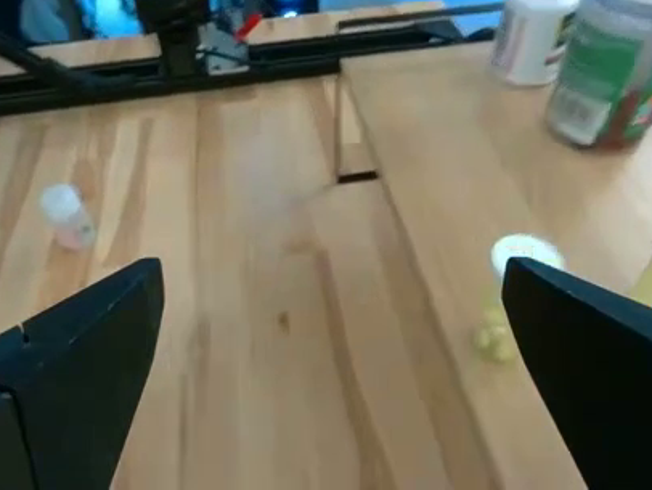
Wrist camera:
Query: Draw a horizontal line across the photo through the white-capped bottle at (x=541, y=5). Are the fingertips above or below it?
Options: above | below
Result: below
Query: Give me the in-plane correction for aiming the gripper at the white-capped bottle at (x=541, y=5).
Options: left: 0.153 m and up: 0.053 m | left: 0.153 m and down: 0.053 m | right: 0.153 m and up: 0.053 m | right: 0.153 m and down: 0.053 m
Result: right: 0.153 m and up: 0.053 m
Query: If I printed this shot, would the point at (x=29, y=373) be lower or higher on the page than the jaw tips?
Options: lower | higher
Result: lower
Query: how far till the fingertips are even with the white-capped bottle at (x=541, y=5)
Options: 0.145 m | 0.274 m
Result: 0.274 m
